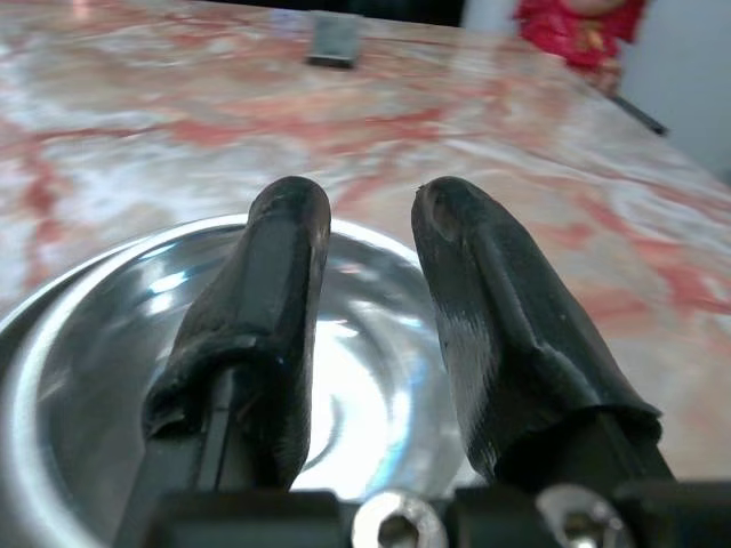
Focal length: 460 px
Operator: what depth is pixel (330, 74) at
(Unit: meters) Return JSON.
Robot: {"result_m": 0.49}
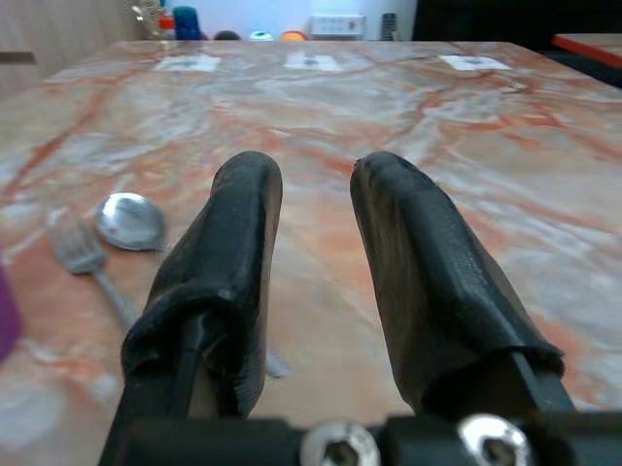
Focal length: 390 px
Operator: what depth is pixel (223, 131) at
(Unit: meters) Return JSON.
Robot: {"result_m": 0.42}
